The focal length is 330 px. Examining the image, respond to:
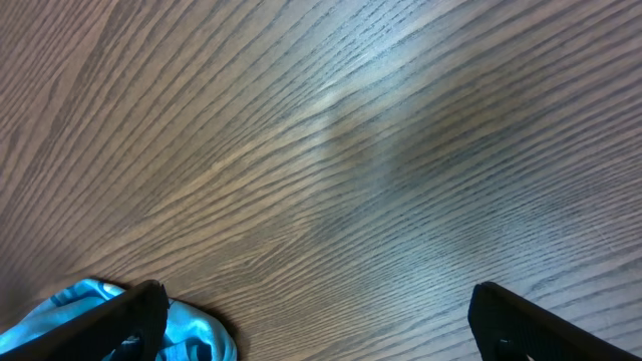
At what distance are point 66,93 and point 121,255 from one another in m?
0.139

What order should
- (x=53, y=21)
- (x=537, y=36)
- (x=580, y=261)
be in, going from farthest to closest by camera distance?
(x=53, y=21) > (x=580, y=261) > (x=537, y=36)

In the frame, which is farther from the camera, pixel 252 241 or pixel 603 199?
pixel 252 241

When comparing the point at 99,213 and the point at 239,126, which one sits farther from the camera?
the point at 99,213

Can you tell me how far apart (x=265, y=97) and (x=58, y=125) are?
18.2cm

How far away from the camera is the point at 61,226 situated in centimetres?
29.5

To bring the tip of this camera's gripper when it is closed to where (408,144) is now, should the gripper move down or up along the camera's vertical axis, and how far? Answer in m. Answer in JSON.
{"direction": "up", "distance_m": 0.054}

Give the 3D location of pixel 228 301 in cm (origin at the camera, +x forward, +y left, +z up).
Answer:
(26.8, 7.4, -10.1)

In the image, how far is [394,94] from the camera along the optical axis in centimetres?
18.0

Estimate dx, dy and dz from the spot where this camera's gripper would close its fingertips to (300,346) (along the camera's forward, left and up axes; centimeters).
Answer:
(16.7, 1.4, -10.1)

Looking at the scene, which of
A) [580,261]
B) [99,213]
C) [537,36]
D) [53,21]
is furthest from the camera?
[99,213]

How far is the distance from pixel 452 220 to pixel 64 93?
0.291 metres

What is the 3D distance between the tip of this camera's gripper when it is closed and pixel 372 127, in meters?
0.119

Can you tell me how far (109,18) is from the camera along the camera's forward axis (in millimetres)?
213

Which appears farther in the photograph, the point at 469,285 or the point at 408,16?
the point at 469,285

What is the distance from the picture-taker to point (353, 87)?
0.185m

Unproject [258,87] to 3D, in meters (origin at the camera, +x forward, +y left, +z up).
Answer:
(0.201, 0.037, 0.056)

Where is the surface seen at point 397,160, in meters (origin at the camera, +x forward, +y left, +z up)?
(0.192, -0.047, 0.011)

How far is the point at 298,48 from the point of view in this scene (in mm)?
187

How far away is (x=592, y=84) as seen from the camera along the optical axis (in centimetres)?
15.4

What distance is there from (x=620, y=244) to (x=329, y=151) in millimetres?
166

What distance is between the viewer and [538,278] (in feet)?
0.628

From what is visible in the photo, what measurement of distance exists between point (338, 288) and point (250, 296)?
7.5 cm

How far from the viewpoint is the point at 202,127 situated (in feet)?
0.725

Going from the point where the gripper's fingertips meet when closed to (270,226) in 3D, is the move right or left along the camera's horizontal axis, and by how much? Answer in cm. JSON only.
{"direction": "left", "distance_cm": 3.4}

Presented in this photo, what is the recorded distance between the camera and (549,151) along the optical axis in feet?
0.553

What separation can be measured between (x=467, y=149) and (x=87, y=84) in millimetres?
263
